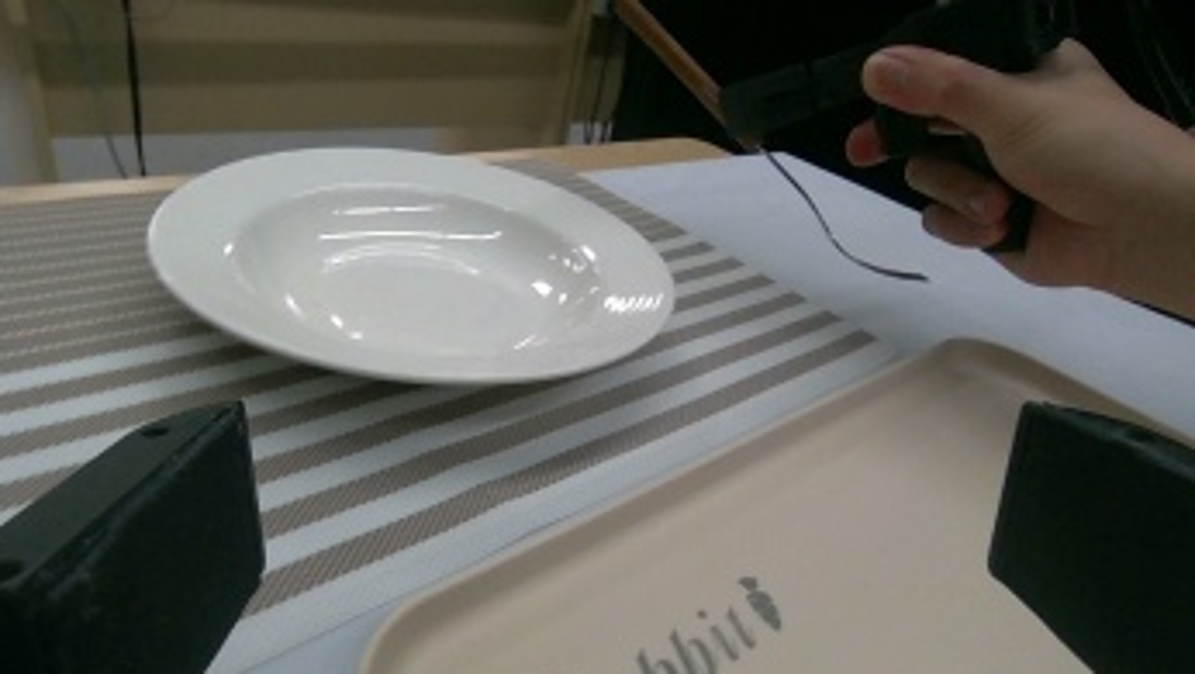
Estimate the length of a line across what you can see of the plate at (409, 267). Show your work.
Real span ≈ 20.7 cm
Edges: (153, 266), (664, 266)
Span in the image = 664 − 153 = 511 px
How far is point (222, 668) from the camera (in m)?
0.18
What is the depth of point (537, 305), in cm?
34.7
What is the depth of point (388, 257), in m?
0.36
